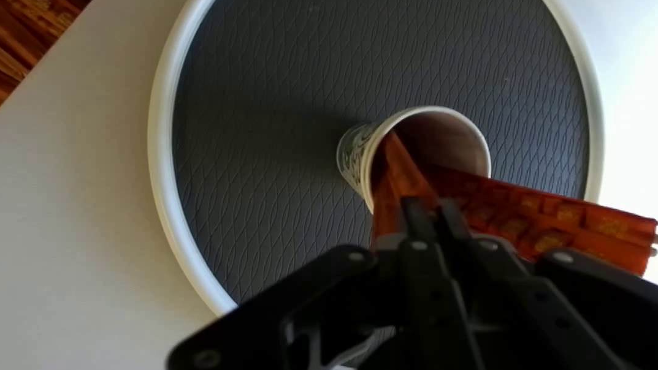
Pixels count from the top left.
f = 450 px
the point at (x=126, y=103) z-depth ... 0.37m
Euclidean distance the point at (x=21, y=244) to the point at (x=126, y=103) ... 0.13m
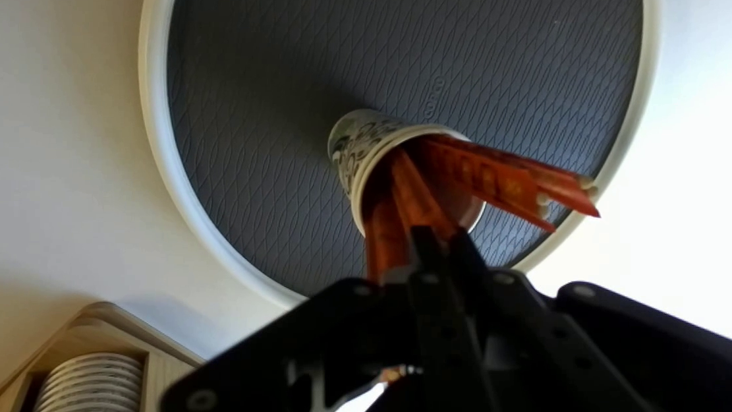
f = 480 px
the point at (x=288, y=55) z-depth ... 0.36m
Euclidean distance the point at (x=118, y=343) to the point at (x=653, y=241) ... 0.60m
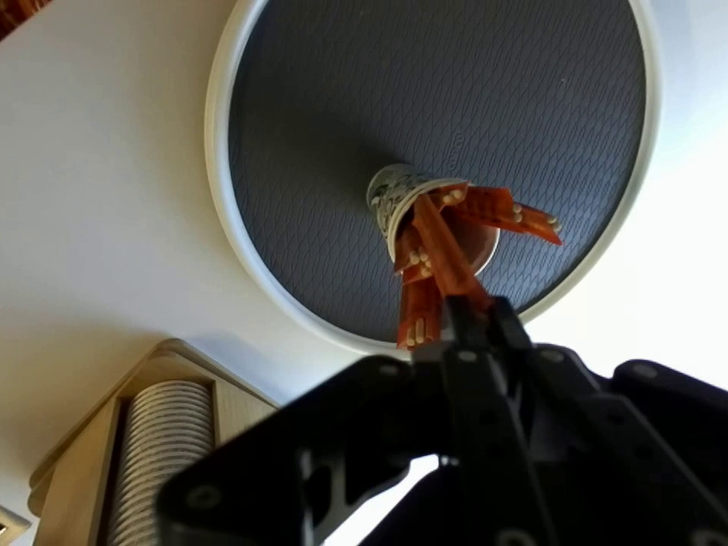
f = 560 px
the point at (x=486, y=49) z-depth ... 0.50m
Euclidean distance the point at (x=486, y=49) to the point at (x=101, y=470) ... 0.48m
